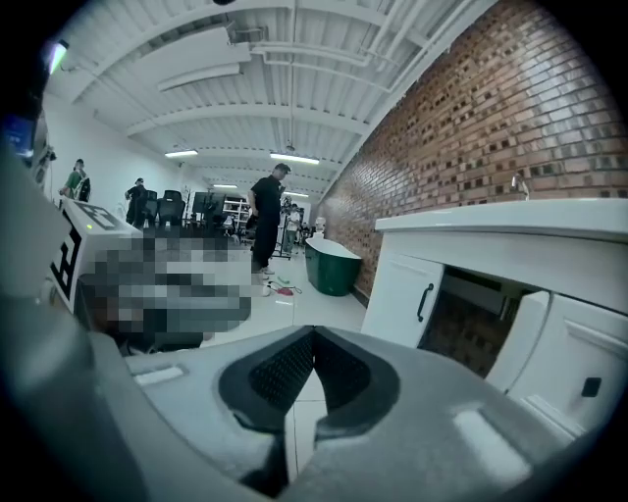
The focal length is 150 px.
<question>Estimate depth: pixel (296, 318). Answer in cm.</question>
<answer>120.0 cm.</answer>
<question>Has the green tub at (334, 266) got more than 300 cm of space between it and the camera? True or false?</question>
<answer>False.</answer>
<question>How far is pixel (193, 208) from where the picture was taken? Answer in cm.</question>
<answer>343.0 cm.</answer>
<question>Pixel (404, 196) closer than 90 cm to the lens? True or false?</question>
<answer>False.</answer>
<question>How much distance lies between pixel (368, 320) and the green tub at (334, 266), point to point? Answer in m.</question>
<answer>1.088 m.</answer>
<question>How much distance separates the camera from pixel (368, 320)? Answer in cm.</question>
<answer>68.1 cm.</answer>
